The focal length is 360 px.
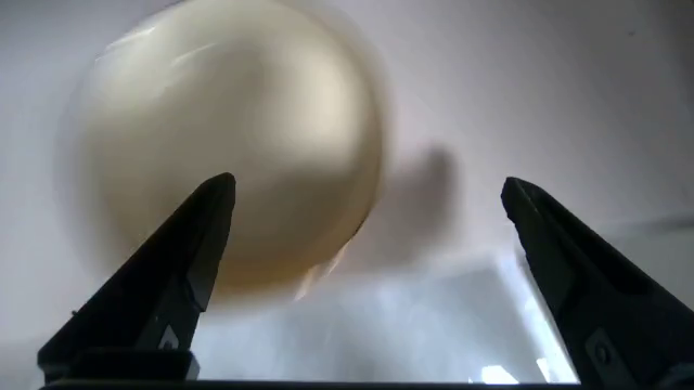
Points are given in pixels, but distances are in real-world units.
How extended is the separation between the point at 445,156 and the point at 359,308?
0.902ft

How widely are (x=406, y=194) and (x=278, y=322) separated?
0.31 m

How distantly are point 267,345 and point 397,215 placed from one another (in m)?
0.32

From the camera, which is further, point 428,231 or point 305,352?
point 305,352

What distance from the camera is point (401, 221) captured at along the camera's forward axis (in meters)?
0.40

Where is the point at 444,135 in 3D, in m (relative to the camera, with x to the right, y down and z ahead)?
(0.110, -0.065, 0.395)

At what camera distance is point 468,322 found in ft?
1.71

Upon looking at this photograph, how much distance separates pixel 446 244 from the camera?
0.40 meters

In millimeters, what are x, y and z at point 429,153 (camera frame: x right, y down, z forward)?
(94, -46, 396)

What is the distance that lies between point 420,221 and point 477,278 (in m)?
0.19

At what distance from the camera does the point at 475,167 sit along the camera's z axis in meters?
0.39

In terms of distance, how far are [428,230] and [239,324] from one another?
1.166ft

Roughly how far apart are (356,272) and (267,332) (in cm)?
24.6

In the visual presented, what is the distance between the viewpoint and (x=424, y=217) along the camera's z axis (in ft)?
1.30

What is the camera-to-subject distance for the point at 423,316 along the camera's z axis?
0.53 m

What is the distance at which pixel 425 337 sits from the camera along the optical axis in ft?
1.73

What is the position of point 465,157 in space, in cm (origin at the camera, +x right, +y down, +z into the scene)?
(13.3, -4.1, 39.3)

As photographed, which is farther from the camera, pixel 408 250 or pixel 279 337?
pixel 279 337

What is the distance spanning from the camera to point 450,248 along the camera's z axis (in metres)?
0.40

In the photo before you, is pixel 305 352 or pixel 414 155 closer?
pixel 414 155

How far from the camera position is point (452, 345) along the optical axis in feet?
1.71
